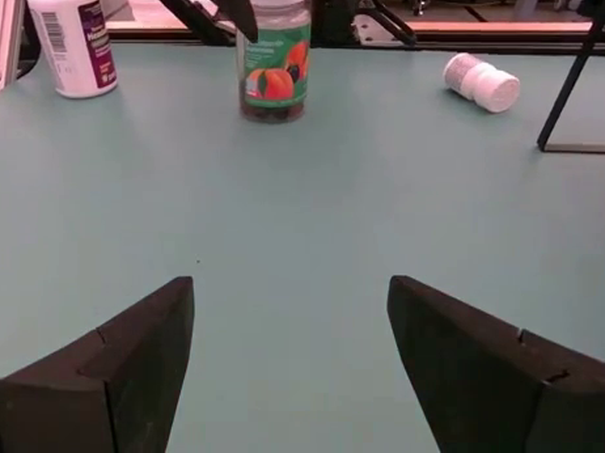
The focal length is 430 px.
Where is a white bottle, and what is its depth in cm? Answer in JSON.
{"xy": [66, 5], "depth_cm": 38.3}
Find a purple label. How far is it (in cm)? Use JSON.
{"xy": [97, 41], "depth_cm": 41.3}
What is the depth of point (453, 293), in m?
0.226
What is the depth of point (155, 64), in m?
0.494
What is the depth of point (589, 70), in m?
0.455
